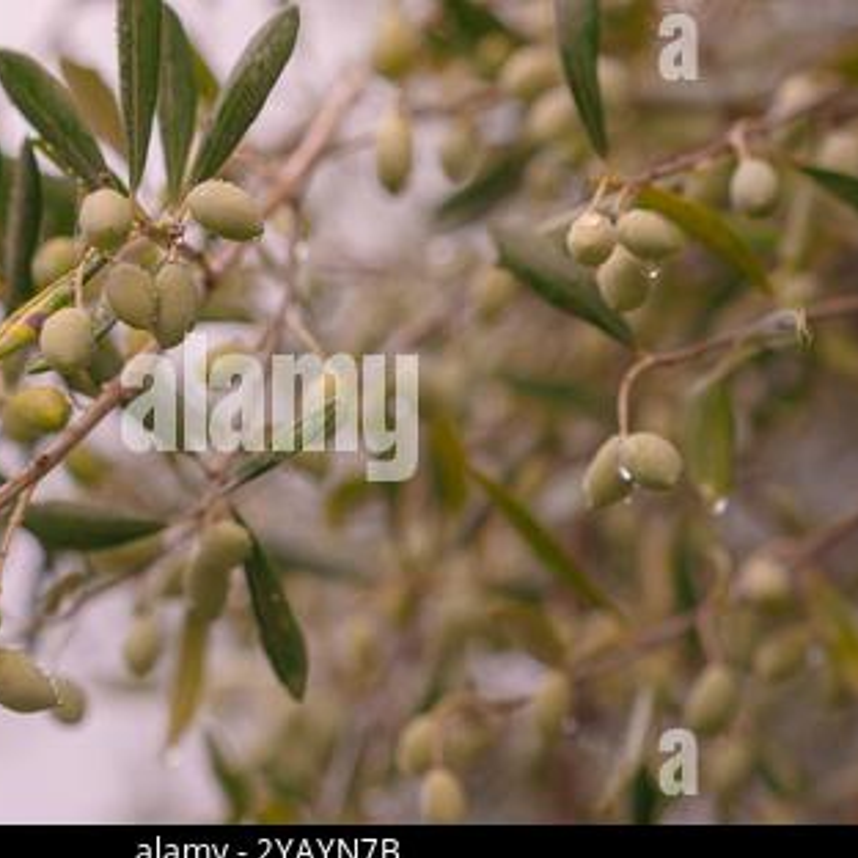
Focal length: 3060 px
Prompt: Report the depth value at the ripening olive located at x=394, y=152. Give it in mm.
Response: About 748mm

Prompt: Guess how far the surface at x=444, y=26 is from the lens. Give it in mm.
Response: About 847mm

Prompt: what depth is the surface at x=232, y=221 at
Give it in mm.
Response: About 584mm

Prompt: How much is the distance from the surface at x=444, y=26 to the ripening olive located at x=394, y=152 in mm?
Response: About 110mm

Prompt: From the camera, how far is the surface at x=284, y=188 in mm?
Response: About 736mm

